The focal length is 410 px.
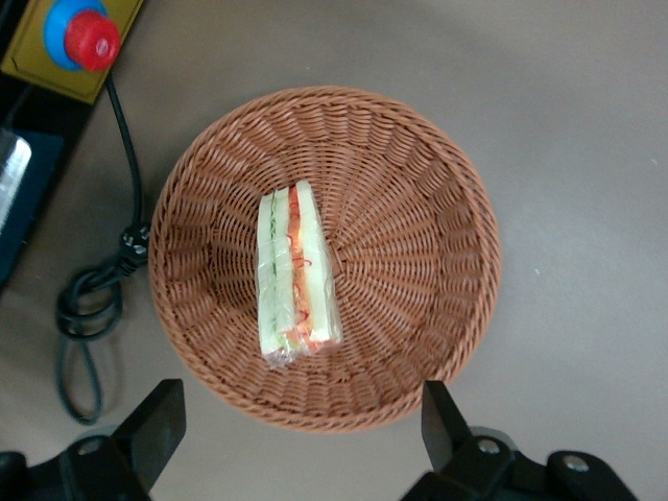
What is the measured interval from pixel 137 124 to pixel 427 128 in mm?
269

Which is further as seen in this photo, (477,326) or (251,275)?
(251,275)

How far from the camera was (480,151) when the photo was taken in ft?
1.22

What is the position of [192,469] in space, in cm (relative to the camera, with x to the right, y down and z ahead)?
(-15.3, 22.7, 42.8)

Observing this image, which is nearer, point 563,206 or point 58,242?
point 563,206

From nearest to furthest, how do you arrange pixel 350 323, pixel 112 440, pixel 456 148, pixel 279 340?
pixel 112 440 → pixel 279 340 → pixel 456 148 → pixel 350 323

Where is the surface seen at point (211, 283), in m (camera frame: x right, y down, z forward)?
(-0.120, 0.026, 0.387)

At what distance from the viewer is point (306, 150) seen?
0.36m

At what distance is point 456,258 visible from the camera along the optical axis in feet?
1.16

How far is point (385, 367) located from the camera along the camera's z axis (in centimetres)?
38.1

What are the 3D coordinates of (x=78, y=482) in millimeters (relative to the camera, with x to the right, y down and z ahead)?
(-57, 51, 90)

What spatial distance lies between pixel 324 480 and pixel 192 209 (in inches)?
12.08

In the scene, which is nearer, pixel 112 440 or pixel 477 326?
pixel 112 440

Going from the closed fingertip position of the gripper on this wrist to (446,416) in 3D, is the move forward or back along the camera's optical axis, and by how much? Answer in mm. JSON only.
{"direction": "back", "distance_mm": 45}

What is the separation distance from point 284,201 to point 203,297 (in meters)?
0.12

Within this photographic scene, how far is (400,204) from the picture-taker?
365 millimetres

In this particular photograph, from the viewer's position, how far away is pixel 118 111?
0.38 metres

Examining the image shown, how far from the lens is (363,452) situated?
1.364 ft

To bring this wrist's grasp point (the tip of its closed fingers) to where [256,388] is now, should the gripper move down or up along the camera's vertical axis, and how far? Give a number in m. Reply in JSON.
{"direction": "down", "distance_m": 0.069}

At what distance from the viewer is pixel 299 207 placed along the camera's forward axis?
0.33 m

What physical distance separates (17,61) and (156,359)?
0.911 feet

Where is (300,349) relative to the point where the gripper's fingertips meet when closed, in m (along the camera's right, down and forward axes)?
(-0.012, 0.010, 0.107)

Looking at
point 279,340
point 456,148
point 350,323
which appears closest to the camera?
point 279,340

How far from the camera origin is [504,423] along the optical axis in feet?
1.33

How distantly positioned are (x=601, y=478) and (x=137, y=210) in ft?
1.31

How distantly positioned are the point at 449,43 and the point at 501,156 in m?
0.11

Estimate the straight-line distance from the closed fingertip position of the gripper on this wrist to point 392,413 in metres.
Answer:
0.21
